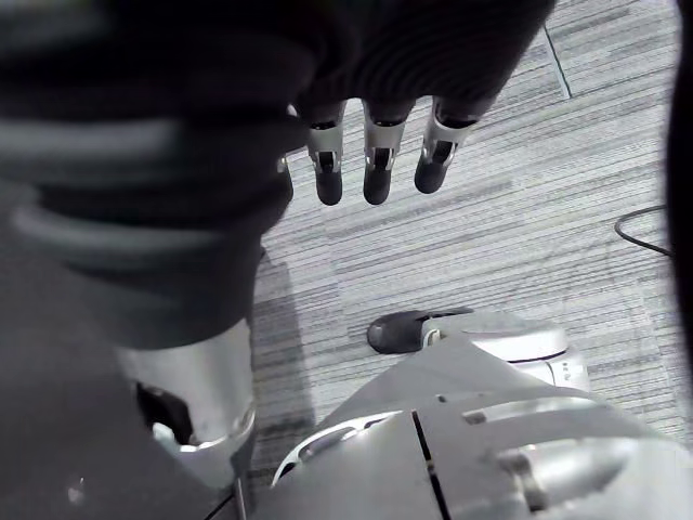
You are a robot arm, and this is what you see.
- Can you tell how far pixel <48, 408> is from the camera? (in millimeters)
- about 199 millimeters
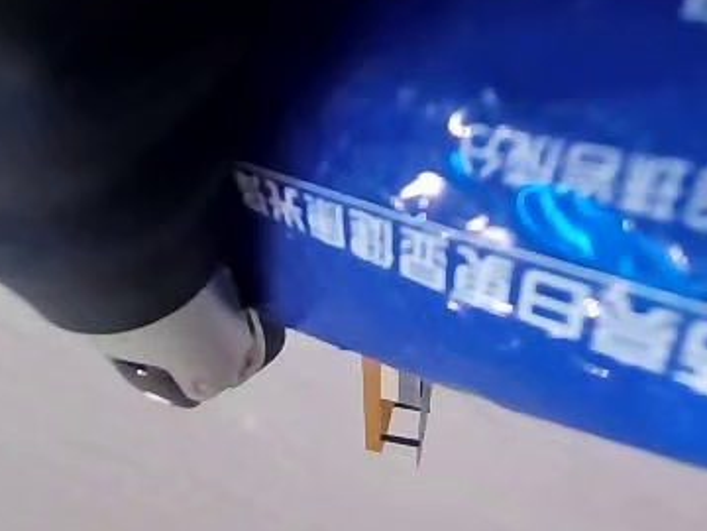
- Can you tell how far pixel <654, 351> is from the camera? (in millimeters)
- about 54 millimeters
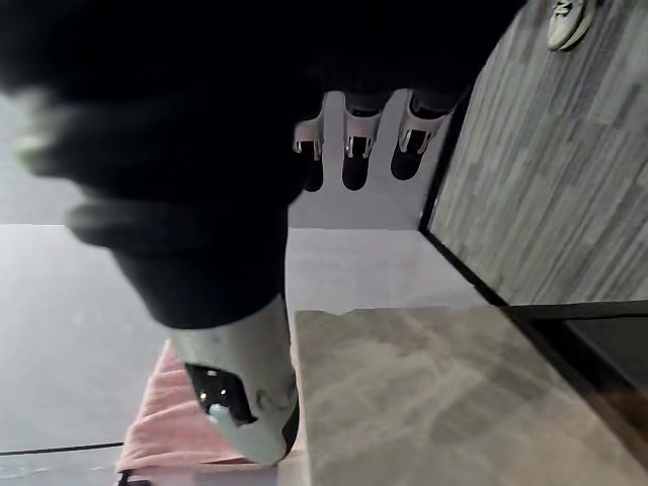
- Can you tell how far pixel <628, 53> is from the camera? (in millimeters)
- about 653 millimeters
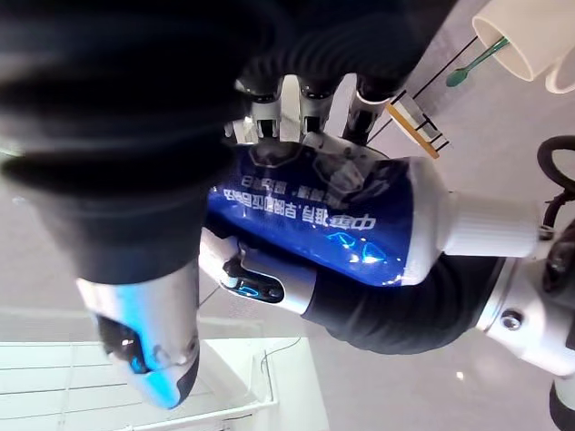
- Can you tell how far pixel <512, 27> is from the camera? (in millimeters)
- about 235 millimeters
